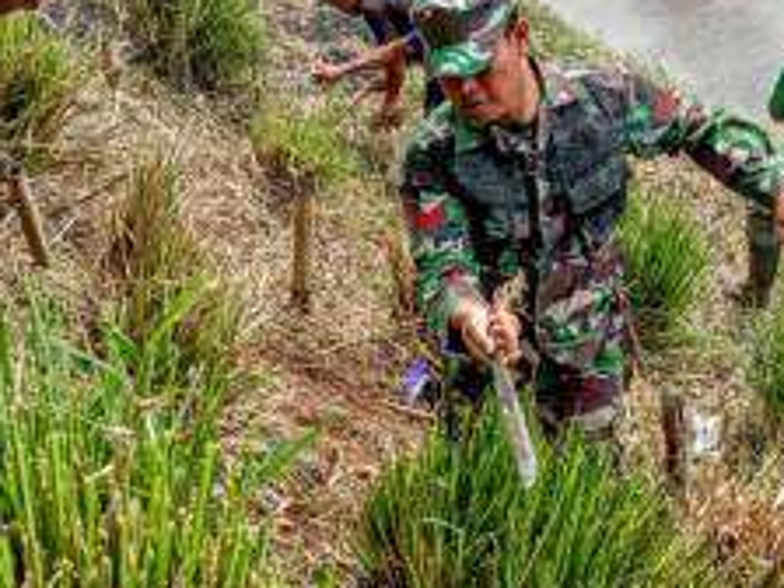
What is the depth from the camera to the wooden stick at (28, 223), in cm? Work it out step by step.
Edges: (12, 169), (46, 267)
Real size across the view: about 26.8 cm
Apparent size = sqrt((46 - 12)^2 + (267 - 169)^2) = 104 px
Focal length: about 1310 px
Distance from the camera = focal length * real size / apparent size = 1310 * 26.8 / 104 = 337.6 cm
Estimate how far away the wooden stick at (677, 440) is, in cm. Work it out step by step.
Edges: (673, 390), (681, 490)
Real size across the view: about 24.8 cm
Apparent size = sqrt((681 - 673)^2 + (490 - 390)^2) = 100 px
Distance from the camera = focal length * real size / apparent size = 1310 * 24.8 / 100 = 324.9 cm
